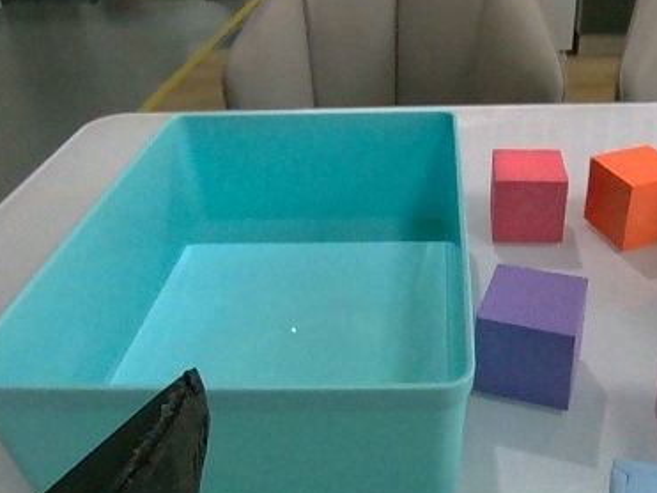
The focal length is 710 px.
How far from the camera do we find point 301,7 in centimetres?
106.5

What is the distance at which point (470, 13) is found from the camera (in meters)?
1.018

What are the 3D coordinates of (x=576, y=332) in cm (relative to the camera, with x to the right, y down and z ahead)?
(14.0, 4.9, 38.9)

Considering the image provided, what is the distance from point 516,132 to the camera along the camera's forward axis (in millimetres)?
785

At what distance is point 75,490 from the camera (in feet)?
0.263

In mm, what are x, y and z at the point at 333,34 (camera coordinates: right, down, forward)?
(9, -325, 1079)

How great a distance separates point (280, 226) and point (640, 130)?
17.00 inches

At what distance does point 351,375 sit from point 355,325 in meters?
0.052

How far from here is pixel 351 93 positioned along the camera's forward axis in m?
1.113

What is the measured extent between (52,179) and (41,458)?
46.1 centimetres

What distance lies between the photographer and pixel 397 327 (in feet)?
1.667

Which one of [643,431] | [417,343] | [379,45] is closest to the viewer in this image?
[643,431]

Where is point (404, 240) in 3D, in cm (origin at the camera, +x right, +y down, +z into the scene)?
(6.6, -0.6, 60.2)

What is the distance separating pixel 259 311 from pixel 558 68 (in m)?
0.635

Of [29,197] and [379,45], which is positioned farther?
[379,45]

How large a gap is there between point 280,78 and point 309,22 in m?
0.101

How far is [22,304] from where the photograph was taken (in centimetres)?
39.1

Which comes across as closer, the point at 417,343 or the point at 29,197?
the point at 417,343

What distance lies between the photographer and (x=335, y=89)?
3.646 ft

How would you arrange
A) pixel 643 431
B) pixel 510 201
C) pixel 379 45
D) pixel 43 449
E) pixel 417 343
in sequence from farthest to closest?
pixel 379 45, pixel 510 201, pixel 417 343, pixel 643 431, pixel 43 449

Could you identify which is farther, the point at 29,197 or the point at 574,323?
the point at 29,197

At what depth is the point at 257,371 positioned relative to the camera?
1.590 feet

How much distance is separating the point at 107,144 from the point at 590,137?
54.9 centimetres
